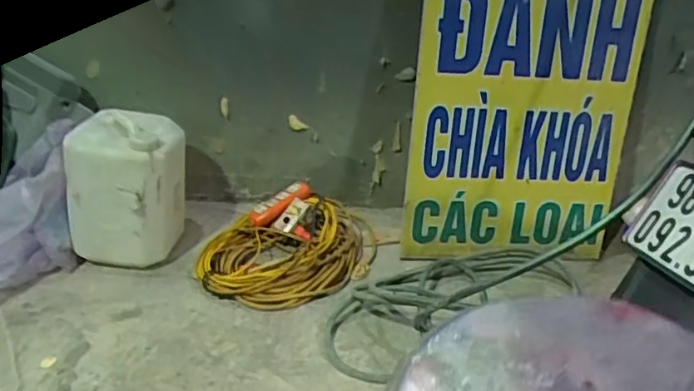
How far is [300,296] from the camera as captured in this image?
4.883 ft

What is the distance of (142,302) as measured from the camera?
4.775 ft

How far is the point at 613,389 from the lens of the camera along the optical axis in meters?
0.124

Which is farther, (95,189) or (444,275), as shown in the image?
(444,275)

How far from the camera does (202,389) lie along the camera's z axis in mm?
1244

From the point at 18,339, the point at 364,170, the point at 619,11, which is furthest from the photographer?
the point at 364,170

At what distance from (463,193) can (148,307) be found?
33.61 inches

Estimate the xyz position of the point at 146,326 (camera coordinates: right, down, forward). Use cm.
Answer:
(-46.6, 30.5, 139.4)

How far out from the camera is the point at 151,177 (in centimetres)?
139.6

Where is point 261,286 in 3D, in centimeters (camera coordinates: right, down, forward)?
(-20.9, 22.4, 146.9)

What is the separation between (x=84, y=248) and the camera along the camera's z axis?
149.8 cm

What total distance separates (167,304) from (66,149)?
1.420ft

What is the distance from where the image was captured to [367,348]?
1.368 meters

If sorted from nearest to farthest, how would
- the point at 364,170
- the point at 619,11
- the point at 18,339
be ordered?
the point at 18,339
the point at 619,11
the point at 364,170

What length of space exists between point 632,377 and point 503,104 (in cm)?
149.5

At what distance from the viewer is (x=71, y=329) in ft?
4.426

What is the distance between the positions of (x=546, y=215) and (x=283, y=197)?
73.0 cm

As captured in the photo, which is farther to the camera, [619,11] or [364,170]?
[364,170]

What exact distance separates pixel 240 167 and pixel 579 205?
0.976 meters

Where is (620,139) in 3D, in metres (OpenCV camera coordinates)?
(0.755, -0.155, 1.654)

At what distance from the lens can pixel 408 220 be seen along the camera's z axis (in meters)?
1.598

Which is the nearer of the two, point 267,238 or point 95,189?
point 95,189

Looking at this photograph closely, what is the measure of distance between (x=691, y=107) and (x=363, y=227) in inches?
41.11
